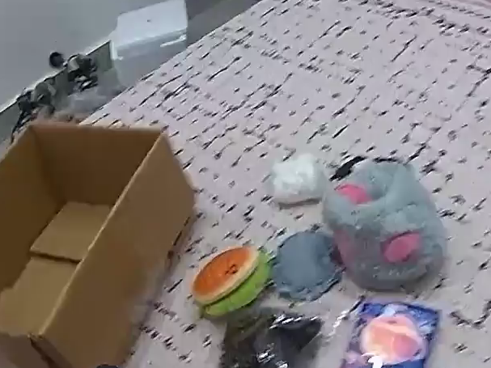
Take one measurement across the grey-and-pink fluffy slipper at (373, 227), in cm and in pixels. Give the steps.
Physical span ≈ 7.2 cm
Edges: (334, 246), (432, 201)
Span in pixels = √((432 - 334)² + (246 - 201)²) = 108 px
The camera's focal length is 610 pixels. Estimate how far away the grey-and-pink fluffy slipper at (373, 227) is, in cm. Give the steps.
Distance from the camera = focal length · physical span / span in pixels = 610 · 7.2 / 108 = 40.7 cm
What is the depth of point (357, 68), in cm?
61.9
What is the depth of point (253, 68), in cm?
64.4
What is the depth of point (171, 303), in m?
0.454
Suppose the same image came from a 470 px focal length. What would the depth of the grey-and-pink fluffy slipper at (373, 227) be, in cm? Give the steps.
Distance from the camera = focal length · physical span / span in pixels = 470 · 7.2 / 108 = 31.3 cm
